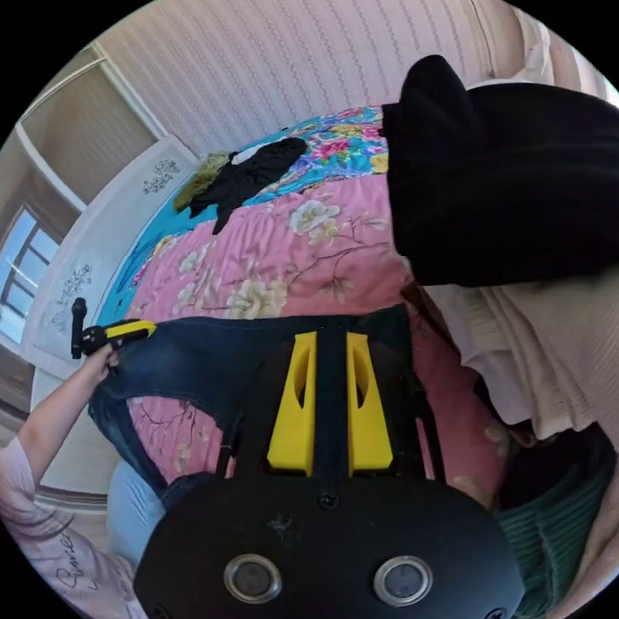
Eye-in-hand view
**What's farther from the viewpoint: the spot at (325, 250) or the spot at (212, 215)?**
the spot at (212, 215)

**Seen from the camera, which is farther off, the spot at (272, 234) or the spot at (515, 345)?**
the spot at (272, 234)

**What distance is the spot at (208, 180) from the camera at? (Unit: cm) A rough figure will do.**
106 cm

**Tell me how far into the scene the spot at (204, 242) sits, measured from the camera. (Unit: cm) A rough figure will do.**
66 cm

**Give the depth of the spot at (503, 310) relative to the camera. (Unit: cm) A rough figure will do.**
10 cm

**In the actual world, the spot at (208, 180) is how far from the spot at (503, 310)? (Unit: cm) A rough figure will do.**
142 cm

